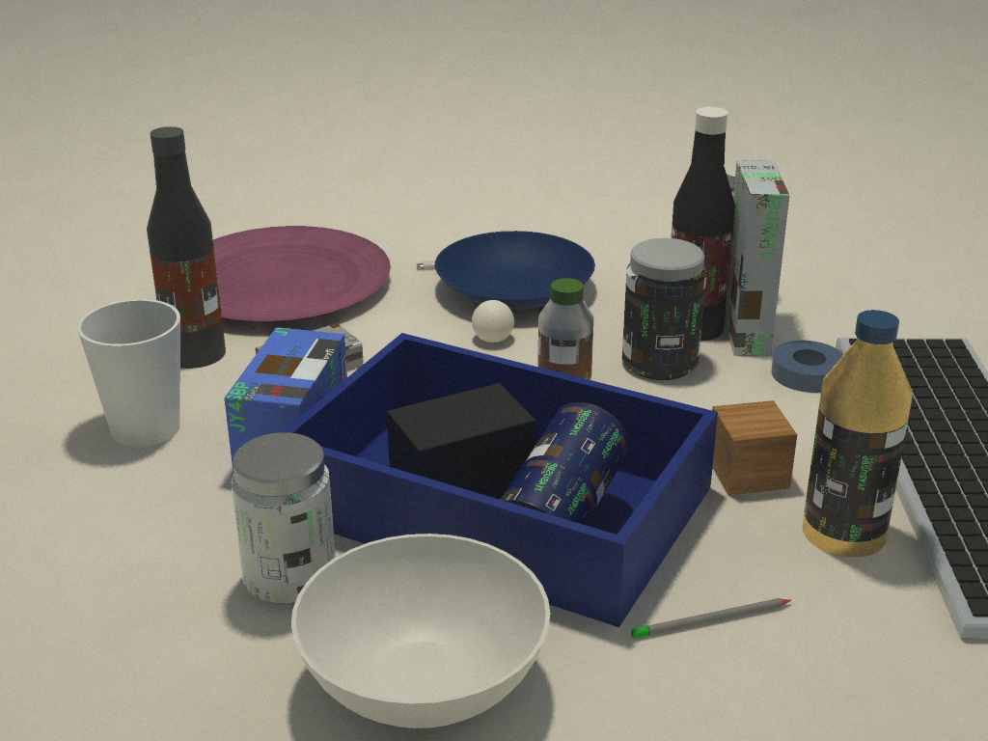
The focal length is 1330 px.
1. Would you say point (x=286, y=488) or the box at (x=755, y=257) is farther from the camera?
The box at (x=755, y=257)
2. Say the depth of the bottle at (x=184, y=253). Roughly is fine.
Around 1.2 m
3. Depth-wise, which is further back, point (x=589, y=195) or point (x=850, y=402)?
Point (x=589, y=195)
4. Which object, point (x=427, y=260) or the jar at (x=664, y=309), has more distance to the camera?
Point (x=427, y=260)
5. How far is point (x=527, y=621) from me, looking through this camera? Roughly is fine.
Around 0.9 m
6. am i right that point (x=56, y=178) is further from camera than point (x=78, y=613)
Yes
